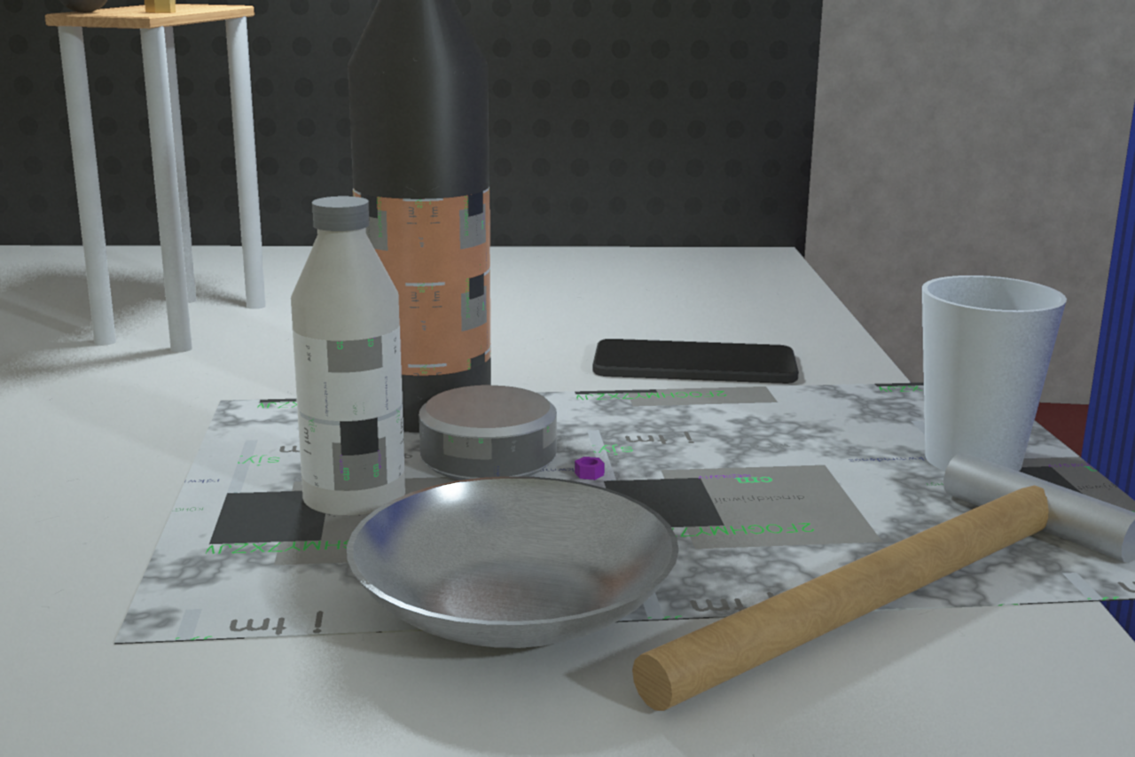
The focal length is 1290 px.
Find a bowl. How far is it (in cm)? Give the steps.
Pixel: (512, 558)
Opposite edges: (348, 561), (675, 561)
Size in pixels = 675 − 348 = 327 px
Real size ≈ 15.3 cm
Depth = focal length × real size / size in pixels = 1290 × 15.3 / 327 = 60.4 cm
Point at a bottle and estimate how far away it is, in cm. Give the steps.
Pixel: (348, 367)
Opposite edges: (340, 196), (352, 514)
Size in pixels = √((352 − 340)² + (514 − 196)²) = 318 px
Real size ≈ 17.7 cm
Depth = focal length × real size / size in pixels = 1290 × 17.7 / 318 = 71.8 cm
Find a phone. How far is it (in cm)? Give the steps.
Pixel: (695, 361)
Opposite edges: (594, 356), (796, 364)
Size in pixels = √((796 − 594)² + (364 − 356)²) = 202 px
Real size ≈ 15.2 cm
Depth = focal length × real size / size in pixels = 1290 × 15.2 / 202 = 97.1 cm
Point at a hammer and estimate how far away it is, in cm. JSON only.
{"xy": [885, 576], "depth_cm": 62.0}
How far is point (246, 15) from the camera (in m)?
1.05
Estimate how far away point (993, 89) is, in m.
3.27
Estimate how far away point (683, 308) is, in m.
1.14
